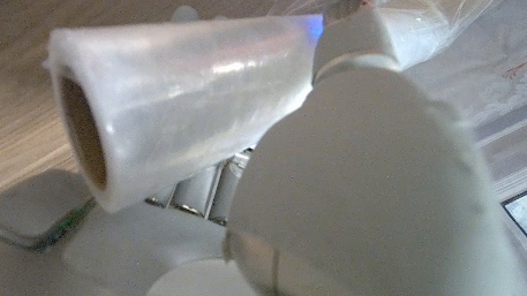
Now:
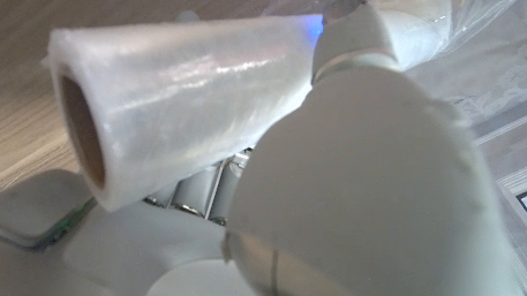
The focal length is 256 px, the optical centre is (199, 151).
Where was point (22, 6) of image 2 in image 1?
[78, 19]
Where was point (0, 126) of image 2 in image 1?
[42, 118]
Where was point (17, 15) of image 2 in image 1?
[74, 26]
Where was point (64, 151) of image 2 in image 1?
hidden
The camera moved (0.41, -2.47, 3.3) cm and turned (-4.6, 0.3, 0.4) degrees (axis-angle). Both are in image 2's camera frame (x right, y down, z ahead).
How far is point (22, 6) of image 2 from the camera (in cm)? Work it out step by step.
Match in image 1: (78, 19)
Lens distortion: small, but non-square pixels can throw off triangulation
Depth by eye: about 10.9 cm
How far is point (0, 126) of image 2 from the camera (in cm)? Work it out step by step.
Match in image 1: (42, 118)
Lens distortion: small
Without the rotation = (42, 118) rotated by (4.6, -0.3, -0.4) degrees = (38, 98)
Shift in x = 38 - 0 = 38 px
Pixels from centre = 38 - 199 = -161 px
Depth = (focal length * move right - pixels from centre * move ahead) / shift = (256 * 0.41 - (-161) * 3.3) / 38 = (104.96 - (-531.3)) / 38 = 636.26 / 38 = 16.7 cm
